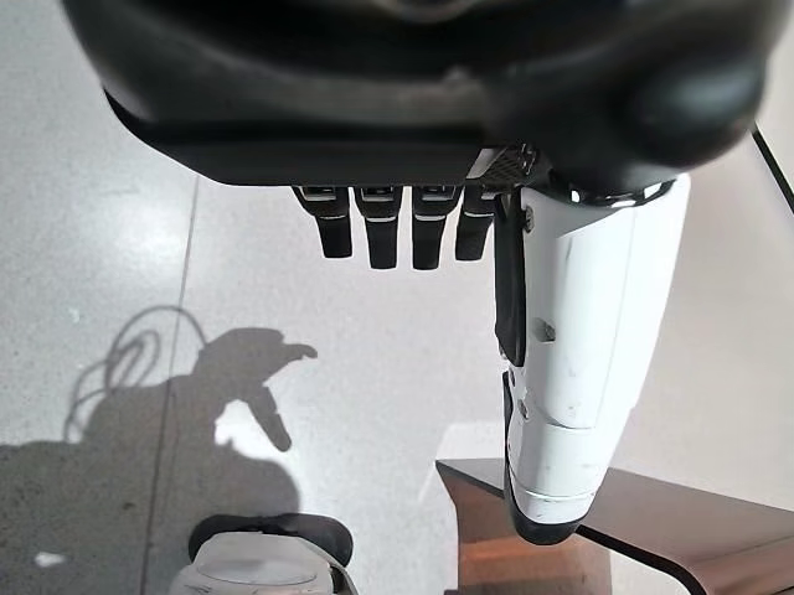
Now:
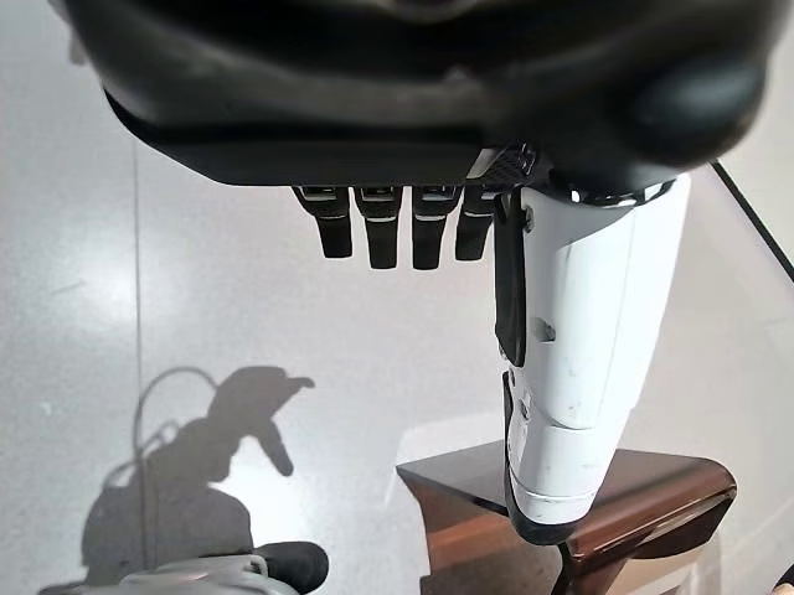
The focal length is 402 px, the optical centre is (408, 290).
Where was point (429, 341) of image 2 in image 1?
[488, 332]
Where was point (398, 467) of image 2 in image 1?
[439, 462]
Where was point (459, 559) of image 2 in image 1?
[490, 579]
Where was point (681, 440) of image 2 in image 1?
[737, 496]
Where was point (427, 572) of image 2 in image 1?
[454, 585]
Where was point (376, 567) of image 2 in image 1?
[400, 568]
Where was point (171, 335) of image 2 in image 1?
[222, 265]
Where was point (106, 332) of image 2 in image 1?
[153, 247]
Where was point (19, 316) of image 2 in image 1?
[64, 209]
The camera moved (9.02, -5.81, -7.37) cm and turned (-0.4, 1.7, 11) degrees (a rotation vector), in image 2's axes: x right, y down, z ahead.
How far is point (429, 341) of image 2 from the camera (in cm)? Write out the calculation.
Same point in image 1: (488, 332)
Lens distortion: small
Corrected for the turn = (488, 332) rotated by (0.4, -1.7, -11) degrees = (482, 314)
Shift in x = 482 - 429 = 53 px
Pixels from centre = 482 - 408 = 74 px
Depth = (focal length * move right - pixels from centre * move ahead) / shift = (402 * 9.02 - 74 * (-7.37)) / 53 = (3626.04 - (-545.38)) / 53 = 4171.42 / 53 = 78.7 cm
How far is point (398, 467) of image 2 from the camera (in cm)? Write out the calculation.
Same point in image 1: (439, 462)
Lens distortion: small
Corrected for the turn = (439, 462) rotated by (0.4, -1.7, -11) degrees = (459, 450)
Shift in x = 459 - 398 = 61 px
Pixels from centre = 459 - 408 = 51 px
Depth = (focal length * move right - pixels from centre * move ahead) / shift = (402 * 9.02 - 51 * (-7.37)) / 61 = (3626.04 - (-375.87)) / 61 = 4001.91 / 61 = 65.6 cm
